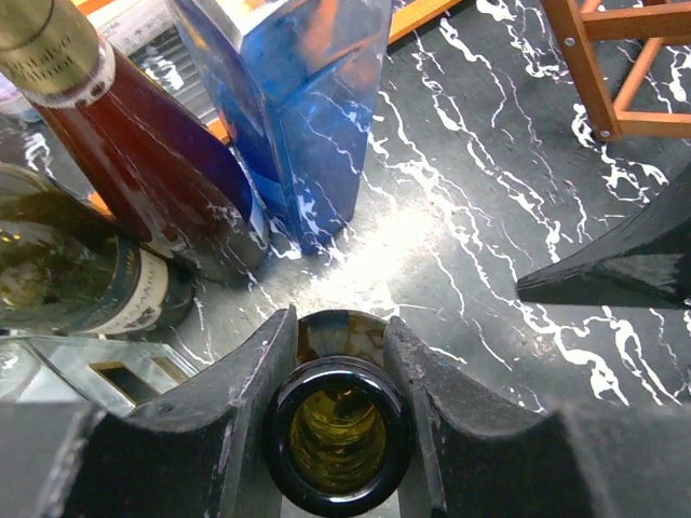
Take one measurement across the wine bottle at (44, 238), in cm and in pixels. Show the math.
Actual size ≈ 7.2 cm
Edges: (43, 332), (46, 177)
Size in pixels = √((46 − 43)² + (332 − 177)²) = 155 px
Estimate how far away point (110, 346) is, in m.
0.264
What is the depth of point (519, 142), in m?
0.422
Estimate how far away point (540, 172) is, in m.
0.418
